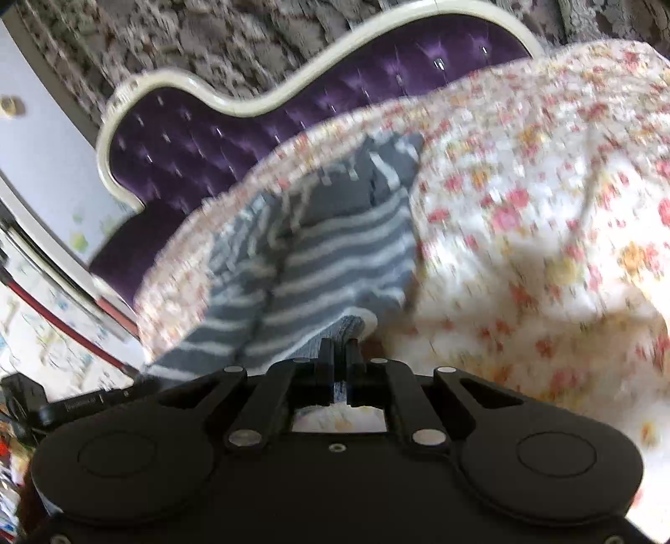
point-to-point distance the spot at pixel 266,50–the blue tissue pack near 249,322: no blue tissue pack in view
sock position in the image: not in view
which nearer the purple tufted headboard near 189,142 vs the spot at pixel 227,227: the spot at pixel 227,227
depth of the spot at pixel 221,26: 608 millimeters
